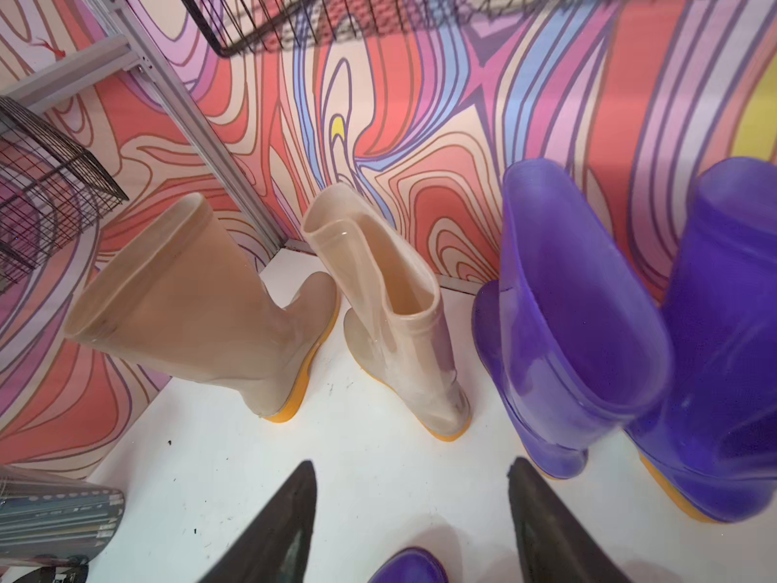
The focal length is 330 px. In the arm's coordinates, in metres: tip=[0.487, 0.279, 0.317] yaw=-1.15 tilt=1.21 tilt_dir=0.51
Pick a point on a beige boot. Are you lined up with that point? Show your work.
Beige boot: pixel (177, 308)
Spot straight below the gripper: (486, 568)
Gap right in the picture ≈ -0.248 m
Gap up in the picture ≈ 0.165 m
Picture right, in the arm's axes = (cos(yaw), sin(yaw)) = (cos(-1.15), sin(-1.15)) = (0.408, -0.913)
Picture up, in the arm's axes = (-sin(yaw), cos(yaw)) = (0.913, 0.408)
Move = gap right × picture right + gap up × picture up = -0.248 × (0.408, -0.913) + 0.165 × (0.913, 0.408) = (0.049, 0.294) m
Goal = tip + move = (0.487, 0.279) + (0.049, 0.294) = (0.536, 0.573) m
Distance to move = √(0.049² + 0.294²) = 0.298 m
Lined up (within 0.02 m)? 0.298 ≥ 0.02, so no
